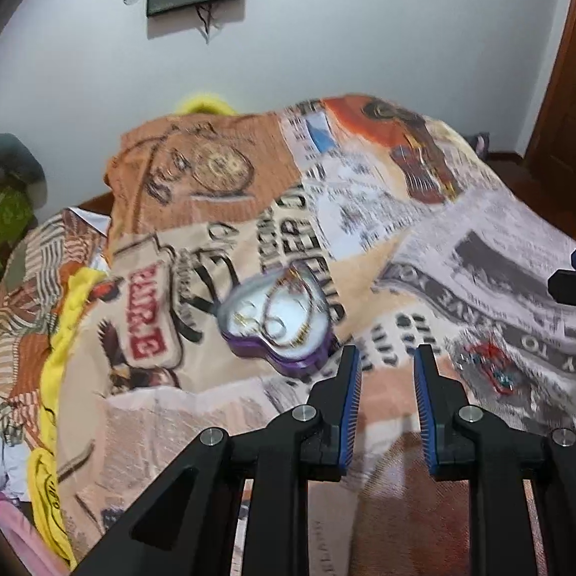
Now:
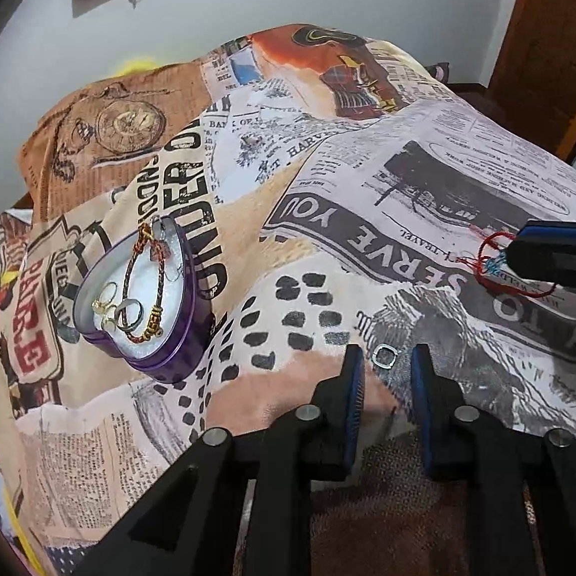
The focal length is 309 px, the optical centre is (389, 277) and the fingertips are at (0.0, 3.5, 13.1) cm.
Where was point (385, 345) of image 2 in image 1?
[461, 357]
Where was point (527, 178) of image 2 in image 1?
[549, 260]
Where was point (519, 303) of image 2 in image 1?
[536, 341]
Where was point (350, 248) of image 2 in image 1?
[438, 302]
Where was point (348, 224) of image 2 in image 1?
[436, 288]
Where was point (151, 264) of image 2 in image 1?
[287, 295]
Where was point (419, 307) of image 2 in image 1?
[479, 338]
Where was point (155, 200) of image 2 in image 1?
[274, 246]
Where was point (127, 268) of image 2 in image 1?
[268, 295]
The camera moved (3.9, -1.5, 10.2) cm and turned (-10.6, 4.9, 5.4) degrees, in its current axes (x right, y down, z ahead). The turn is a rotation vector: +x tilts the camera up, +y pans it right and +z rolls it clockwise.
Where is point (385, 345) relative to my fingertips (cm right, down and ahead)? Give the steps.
Match in image 1: (461, 357)
Lens distortion: small
Without the rotation = (461, 357) rotated by (10.6, -4.9, -5.4) degrees = (436, 292)
Shift in y = 292 − 345 = -53 px
Pixels from centre = 292 − 277 = 15 px
Depth = (focal length × move down − pixels from centre × move ahead) ÷ shift = (309 × (-1.5) − 15 × 10.2) ÷ (-53) = (-463.5 − 153) ÷ (-53) = -616.5 ÷ (-53) = 11.6 cm
Right of the camera = (x − centre x) × depth ÷ focal length = (385 − 389) × 11.6 ÷ 309 = -0.2 cm
Down from the camera = (y − centre y) × depth ÷ focal length = (345 − 277) × 11.6 ÷ 309 = 2.6 cm
Offset = (right, down, depth) − fingertips = (-0.2, 2.6, 11.6) − (0.0, 3.5, 13.1) = (-0.2, -0.9, -1.5) cm
Between the fingers? maybe
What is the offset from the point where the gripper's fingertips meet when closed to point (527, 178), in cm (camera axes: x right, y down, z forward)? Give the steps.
Match in image 1: (549, 260)
Lens distortion: too large to triangulate
Depth by eye ≈ 24.1 cm
Right of the camera ≈ 12.1 cm
Down from the camera ≈ -8.7 cm
Offset = (right, down, depth) − fingertips = (12.1, -8.7, 24.1) − (0.0, 3.5, 13.1) = (12.1, -12.2, 11.0) cm
Between the fingers? no
